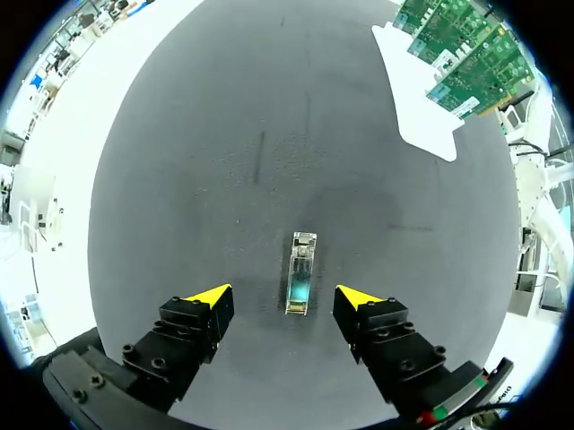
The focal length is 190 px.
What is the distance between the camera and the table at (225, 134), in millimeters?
Its depth is about 130 mm.

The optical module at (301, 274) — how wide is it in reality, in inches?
0.6 in wide.

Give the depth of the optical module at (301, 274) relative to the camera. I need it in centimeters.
Maybe 11.7 cm.

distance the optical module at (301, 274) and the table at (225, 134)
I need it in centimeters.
About 11.6 cm.

